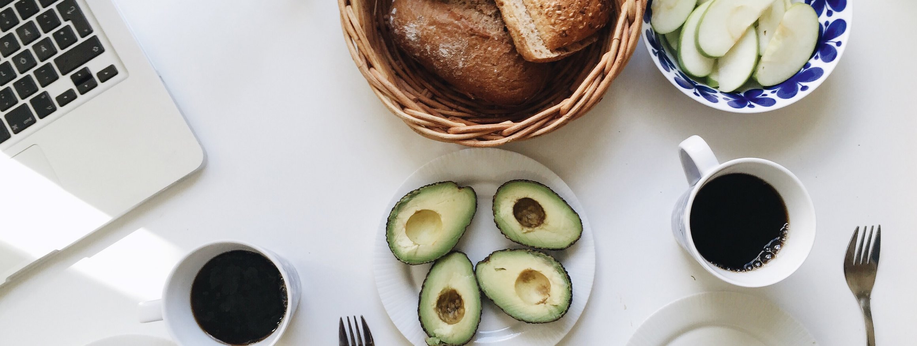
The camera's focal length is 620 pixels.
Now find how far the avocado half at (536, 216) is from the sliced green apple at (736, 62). 0.207 m
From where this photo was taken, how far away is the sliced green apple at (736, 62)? 0.505 m
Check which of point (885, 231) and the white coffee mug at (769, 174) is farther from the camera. Point (885, 231)
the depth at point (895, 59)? 0.543 m
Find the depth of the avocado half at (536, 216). 0.525 m
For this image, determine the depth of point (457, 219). 0.505 m
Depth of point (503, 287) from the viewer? 0.495 m
